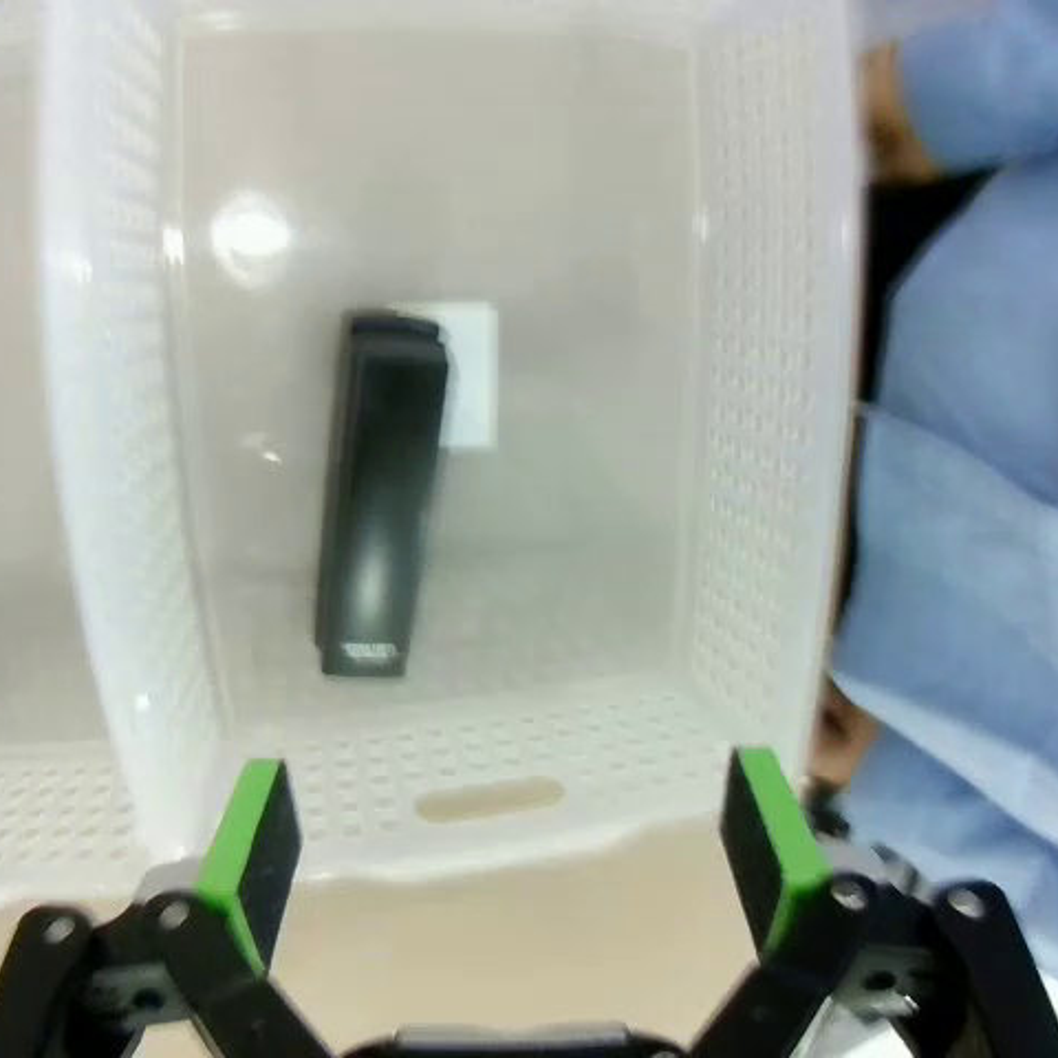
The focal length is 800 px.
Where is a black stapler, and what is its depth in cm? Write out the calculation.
Pixel: (382, 497)
Edge pixels: (327, 490), (432, 500)
Size in the image = sqrt((432 - 327)^2 + (500 - 490)^2) = 105 px
True size ≈ 3.1 cm
Depth = focal length * true size / size in the image = 800 * 3.1 / 105 = 23.6 cm
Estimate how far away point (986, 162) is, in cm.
31.8
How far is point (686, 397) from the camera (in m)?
0.283
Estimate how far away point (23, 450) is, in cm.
24.1
